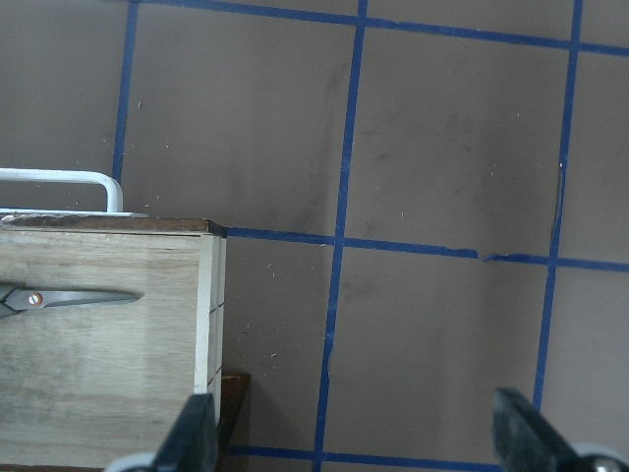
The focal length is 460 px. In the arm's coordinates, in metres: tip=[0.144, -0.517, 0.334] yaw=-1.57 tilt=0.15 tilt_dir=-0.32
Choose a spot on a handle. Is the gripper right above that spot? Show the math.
Handle: pixel (7, 174)
Where the gripper would land: (316, 302)
Error right in the picture ≈ -0.233 m
Error up in the picture ≈ 0.116 m
Picture right, in the arm's axes = (cos(yaw), sin(yaw)) = (cos(-1.57), sin(-1.57)) = (0.001, -1.000)
Picture up, in the arm's axes = (-sin(yaw), cos(yaw)) = (1.000, 0.001)
Move = error right × picture right + error up × picture up = -0.233 × (0.001, -1.000) + 0.116 × (1.000, 0.001) = (0.116, 0.233) m
Goal = tip + move = (0.144, -0.517) + (0.116, 0.233) = (0.260, -0.284) m
Distance to move = √(0.116² + 0.233²) = 0.260 m
Lined up (within 0.02 m)? 0.260 ≥ 0.02, so no
